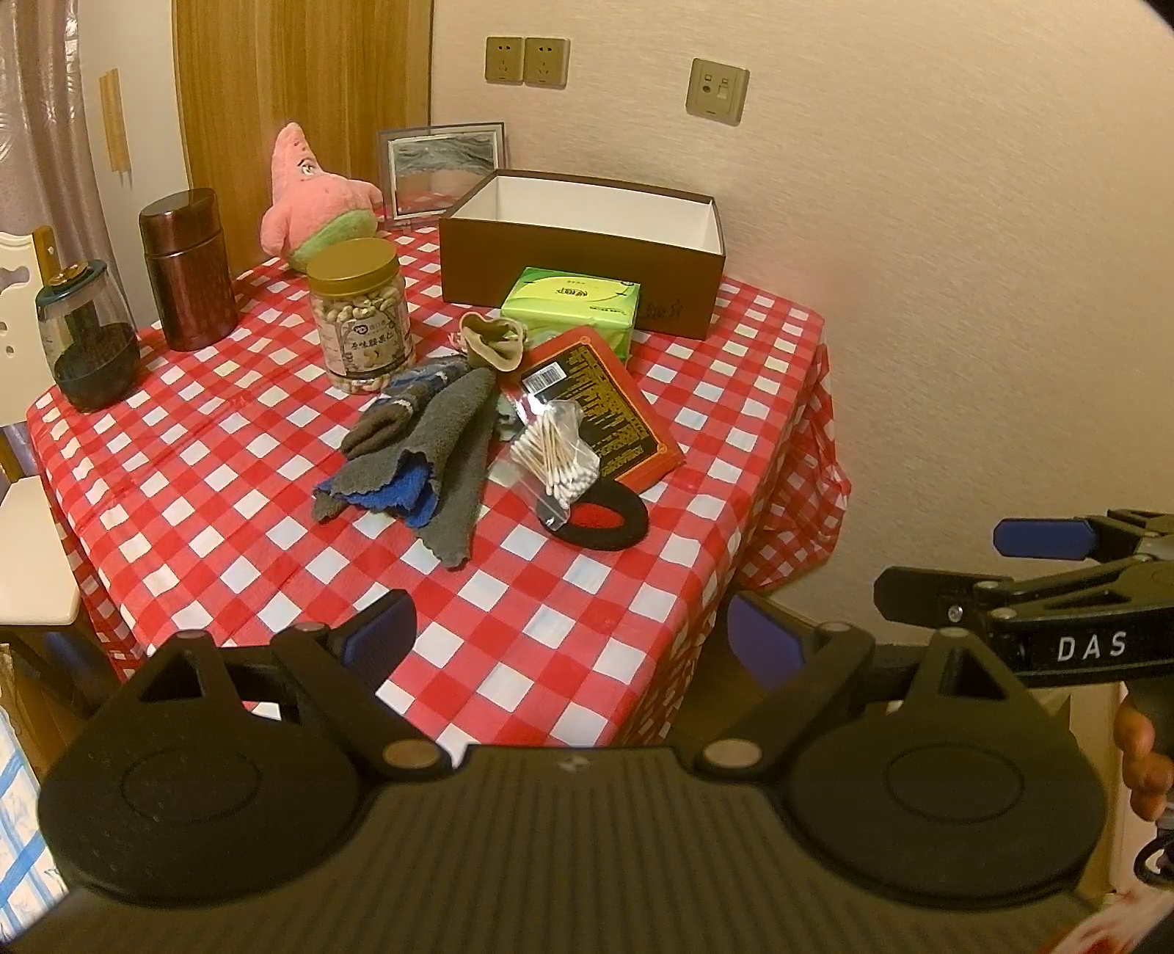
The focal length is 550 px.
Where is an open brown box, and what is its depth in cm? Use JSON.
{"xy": [580, 246], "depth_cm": 59.3}
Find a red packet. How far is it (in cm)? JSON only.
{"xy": [597, 408], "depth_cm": 48.4}
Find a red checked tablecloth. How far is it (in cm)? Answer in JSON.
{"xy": [221, 456], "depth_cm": 45.3}
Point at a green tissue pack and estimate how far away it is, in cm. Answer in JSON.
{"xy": [573, 305], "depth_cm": 52.6}
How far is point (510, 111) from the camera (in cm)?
81.4
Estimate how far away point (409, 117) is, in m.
0.85
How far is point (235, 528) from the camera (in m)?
0.40
